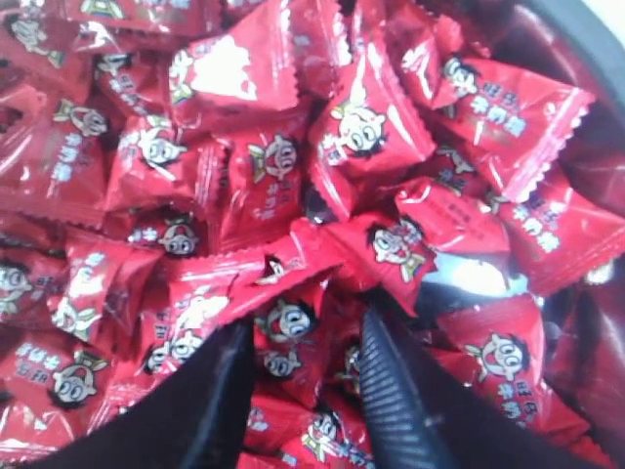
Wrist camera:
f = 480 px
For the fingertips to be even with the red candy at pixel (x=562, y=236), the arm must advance 1.2 cm.
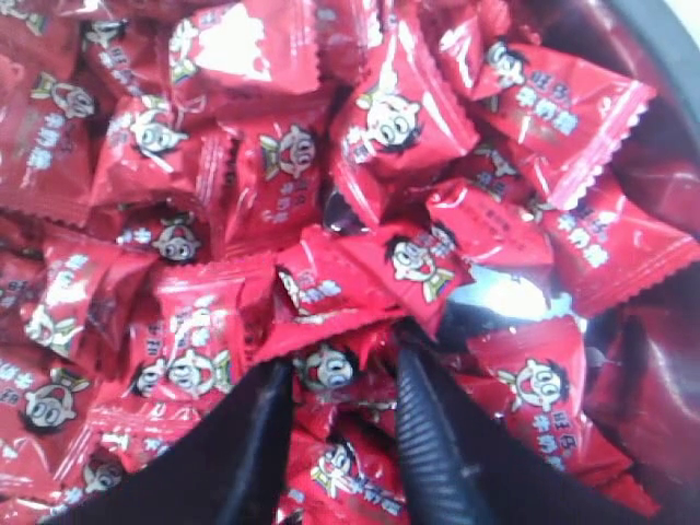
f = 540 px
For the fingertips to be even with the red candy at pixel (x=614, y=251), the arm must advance 1.3 cm.
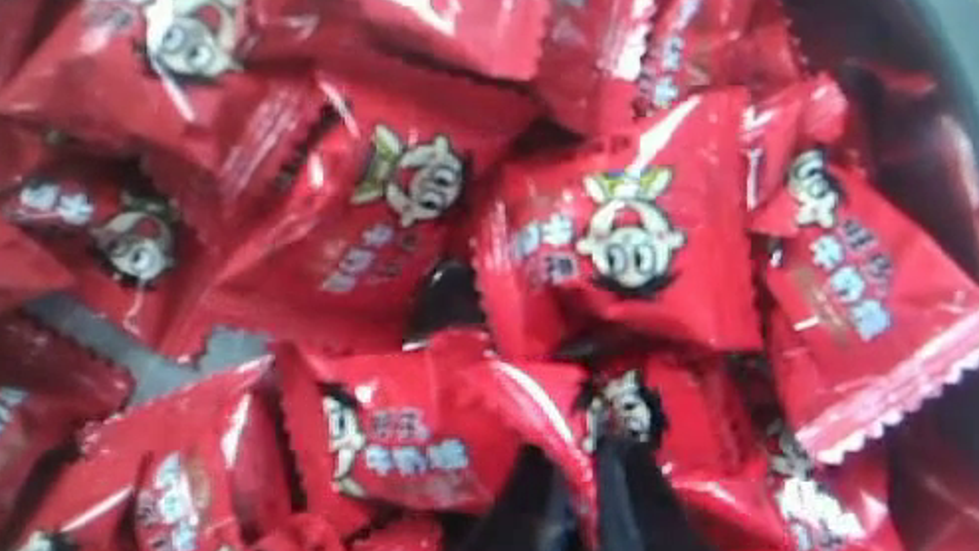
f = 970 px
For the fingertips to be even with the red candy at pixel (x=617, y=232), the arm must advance 0.9 cm.
